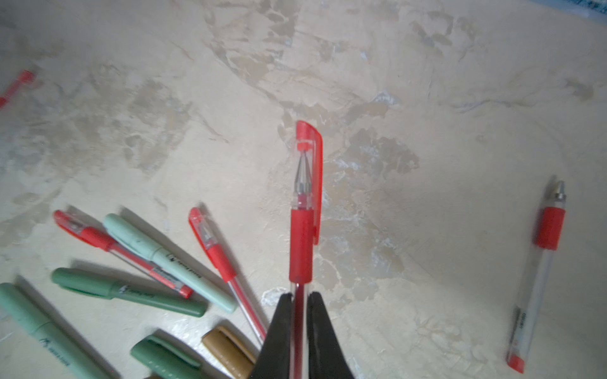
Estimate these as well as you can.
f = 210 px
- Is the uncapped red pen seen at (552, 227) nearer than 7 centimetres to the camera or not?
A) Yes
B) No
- B) No
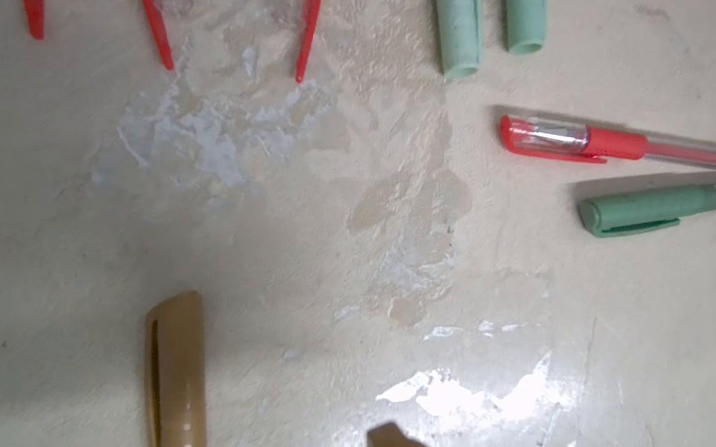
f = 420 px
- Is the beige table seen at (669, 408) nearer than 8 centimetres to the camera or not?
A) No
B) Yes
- A) No
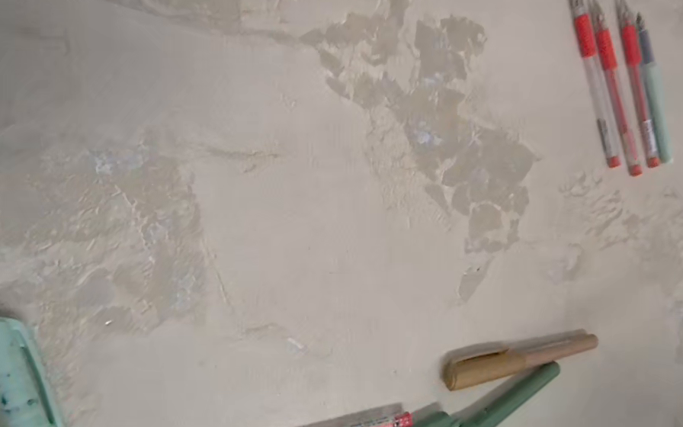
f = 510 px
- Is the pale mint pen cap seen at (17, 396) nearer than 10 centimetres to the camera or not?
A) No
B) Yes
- A) No
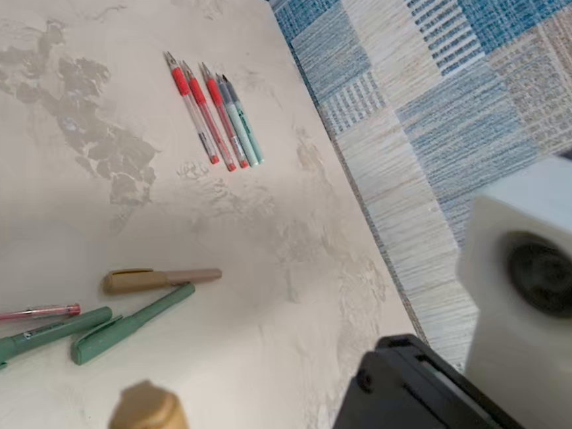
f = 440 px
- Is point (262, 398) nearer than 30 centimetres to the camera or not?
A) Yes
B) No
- B) No
